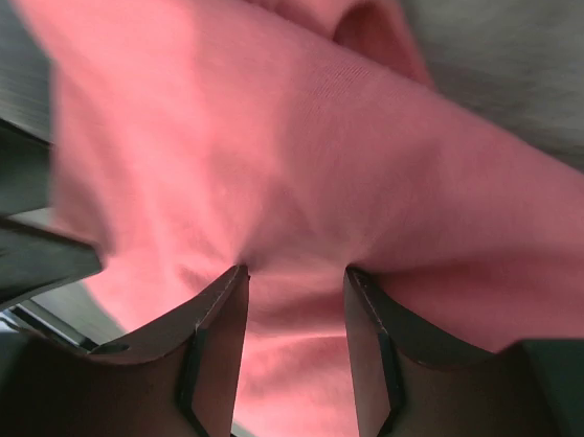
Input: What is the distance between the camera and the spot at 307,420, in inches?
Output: 6.8 inches
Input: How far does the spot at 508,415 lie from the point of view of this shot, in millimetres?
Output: 38 millimetres
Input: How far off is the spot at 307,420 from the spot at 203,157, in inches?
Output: 4.6 inches
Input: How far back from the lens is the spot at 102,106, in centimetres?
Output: 16.6 centimetres
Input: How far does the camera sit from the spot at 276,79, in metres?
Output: 0.116 metres
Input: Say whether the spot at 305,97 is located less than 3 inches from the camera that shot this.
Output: Nope
